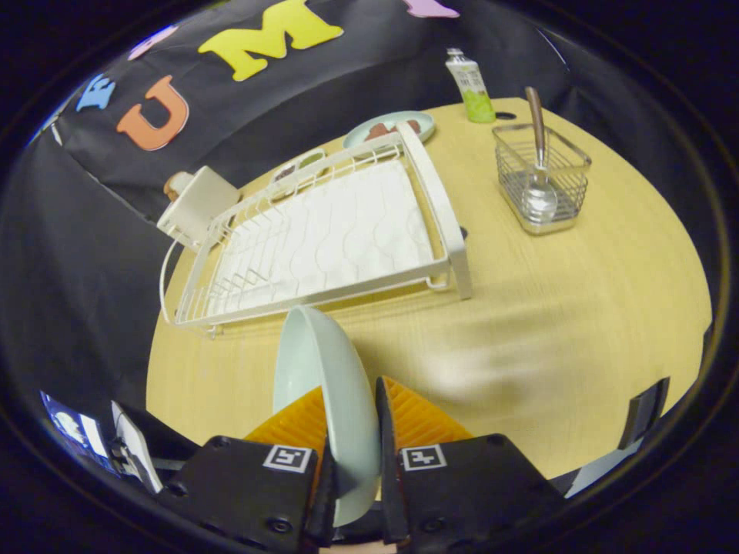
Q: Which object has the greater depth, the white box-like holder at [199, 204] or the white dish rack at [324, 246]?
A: The white box-like holder.
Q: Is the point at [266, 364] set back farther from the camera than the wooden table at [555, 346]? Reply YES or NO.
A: YES.
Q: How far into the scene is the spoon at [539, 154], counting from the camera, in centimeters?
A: 18.2 cm.
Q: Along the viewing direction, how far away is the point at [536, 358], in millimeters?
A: 169 mm.
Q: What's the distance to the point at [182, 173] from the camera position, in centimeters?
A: 43.2 cm.
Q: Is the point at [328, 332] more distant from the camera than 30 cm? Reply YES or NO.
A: NO.
